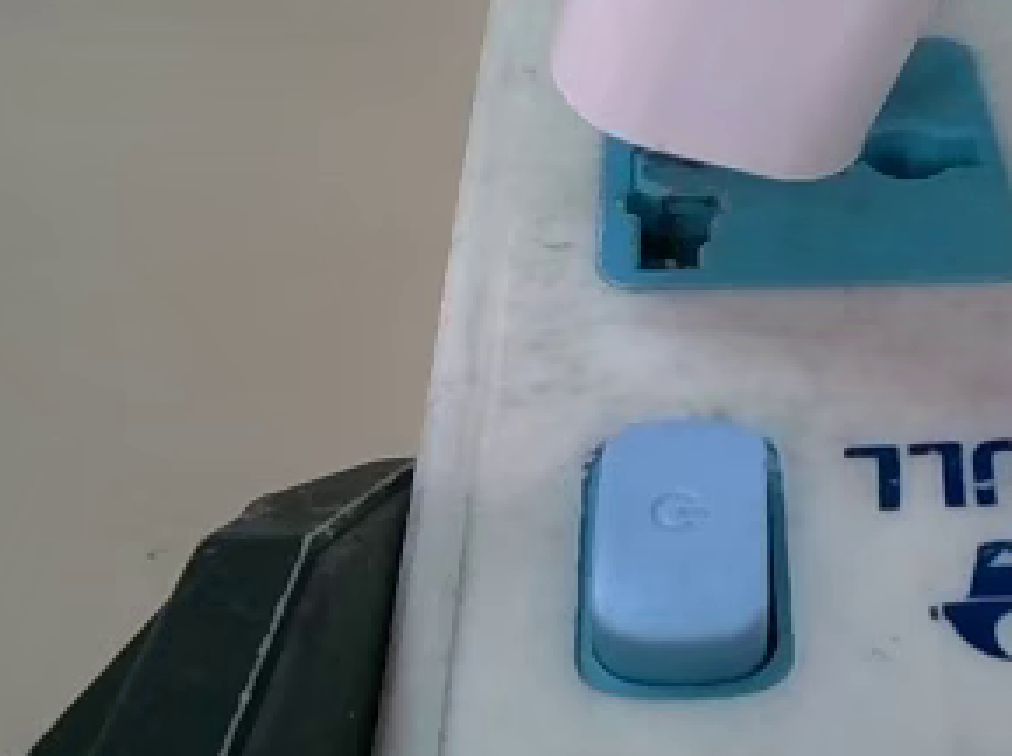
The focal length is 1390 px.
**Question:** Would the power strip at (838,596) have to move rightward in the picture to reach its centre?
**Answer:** no

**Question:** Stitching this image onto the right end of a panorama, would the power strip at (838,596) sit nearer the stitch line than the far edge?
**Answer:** no

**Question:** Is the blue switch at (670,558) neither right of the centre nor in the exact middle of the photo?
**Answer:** no

